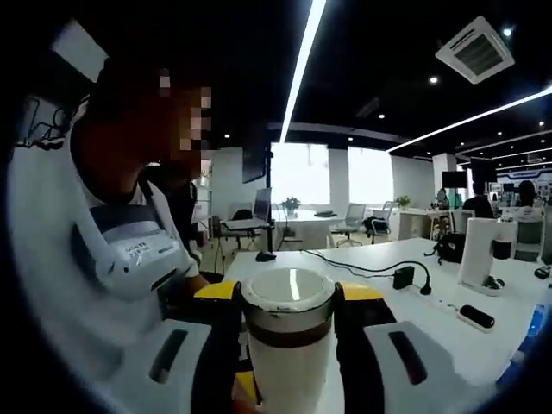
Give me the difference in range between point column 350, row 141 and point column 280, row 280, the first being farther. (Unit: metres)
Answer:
Approximately 5.1 m
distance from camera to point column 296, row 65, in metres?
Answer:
Approximately 1.9 m
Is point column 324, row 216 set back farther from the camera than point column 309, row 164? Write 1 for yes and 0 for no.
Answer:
0
